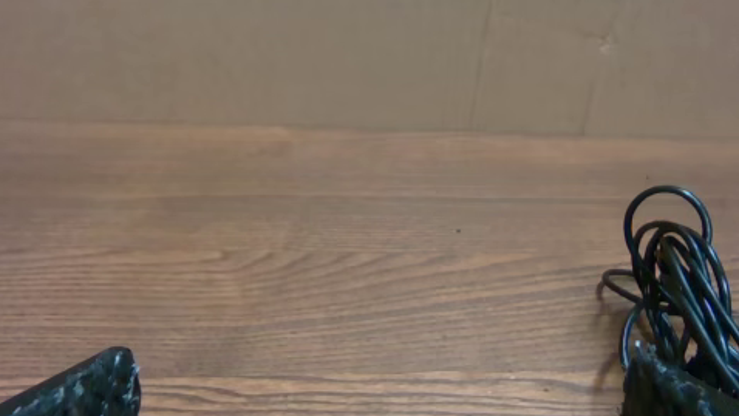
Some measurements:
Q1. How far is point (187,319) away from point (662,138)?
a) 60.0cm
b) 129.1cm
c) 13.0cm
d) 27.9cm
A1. a)

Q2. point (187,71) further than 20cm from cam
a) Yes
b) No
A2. a)

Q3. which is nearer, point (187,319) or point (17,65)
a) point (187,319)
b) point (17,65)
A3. a)

